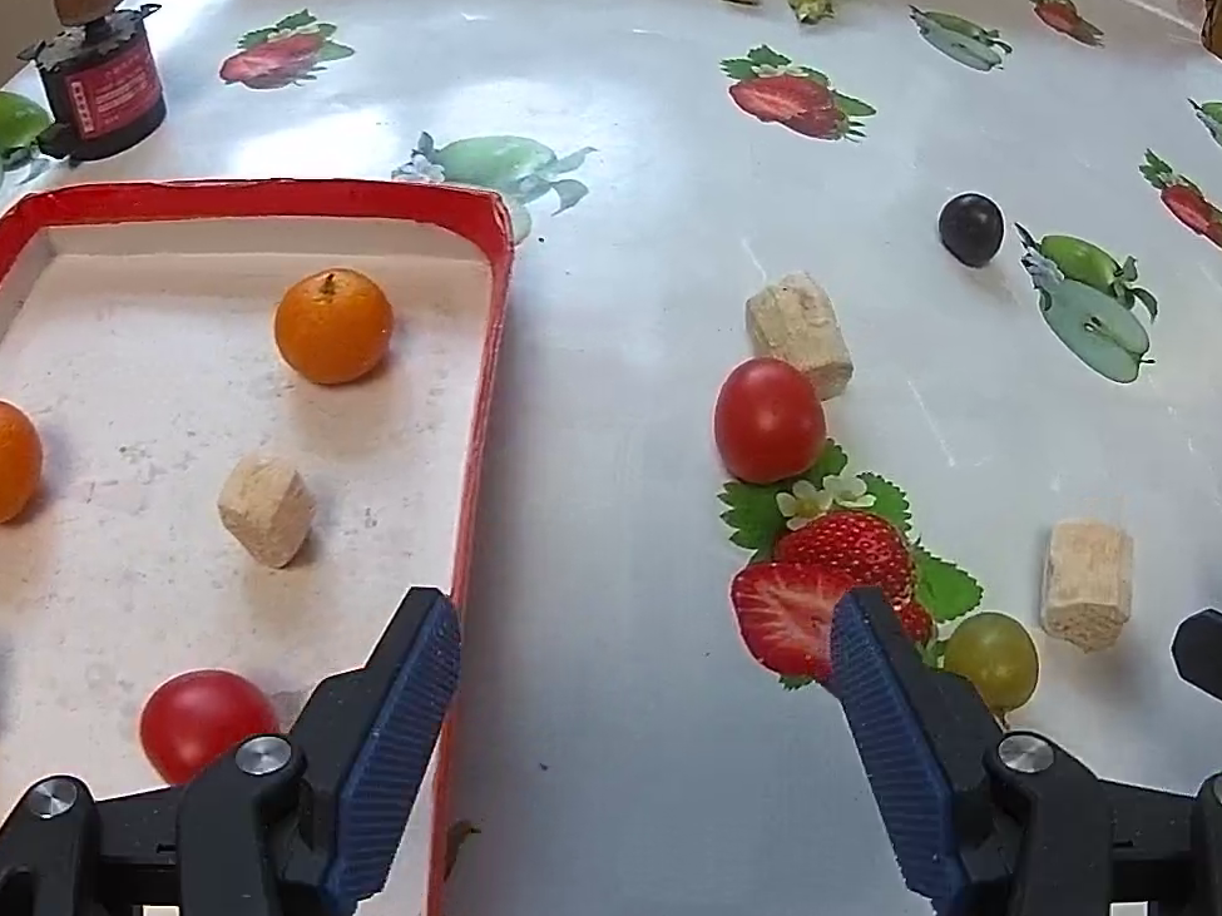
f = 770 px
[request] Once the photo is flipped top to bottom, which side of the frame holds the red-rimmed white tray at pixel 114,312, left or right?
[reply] left
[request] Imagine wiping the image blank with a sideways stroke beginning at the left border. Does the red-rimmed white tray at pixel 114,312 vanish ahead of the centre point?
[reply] yes
